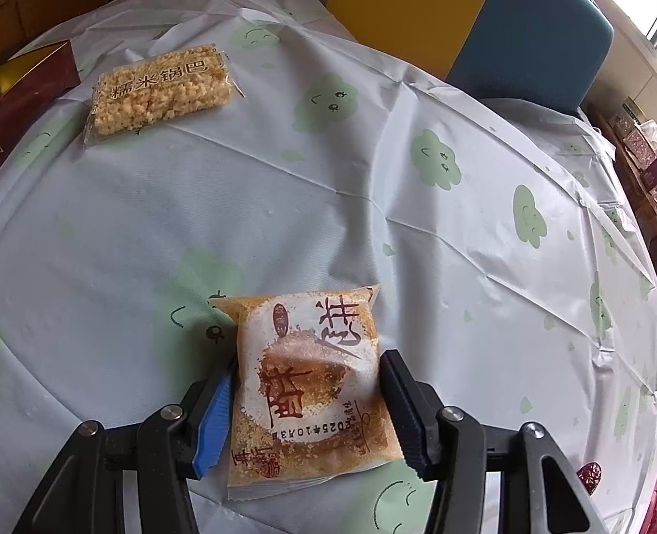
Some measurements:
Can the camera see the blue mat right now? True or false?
False.

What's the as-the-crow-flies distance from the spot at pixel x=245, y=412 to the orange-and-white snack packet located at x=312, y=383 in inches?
Approx. 1.1 inches.

